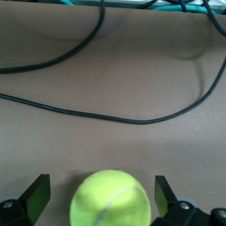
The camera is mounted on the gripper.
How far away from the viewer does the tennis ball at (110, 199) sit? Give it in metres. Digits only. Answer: 0.141
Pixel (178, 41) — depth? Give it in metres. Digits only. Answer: 0.237
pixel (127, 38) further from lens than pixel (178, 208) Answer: yes
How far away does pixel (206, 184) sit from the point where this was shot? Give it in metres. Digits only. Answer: 0.204
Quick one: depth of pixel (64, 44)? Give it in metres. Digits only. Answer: 0.209
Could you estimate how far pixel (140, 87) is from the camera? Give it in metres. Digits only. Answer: 0.215
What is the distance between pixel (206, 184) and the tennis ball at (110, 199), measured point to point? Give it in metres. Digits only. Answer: 0.126
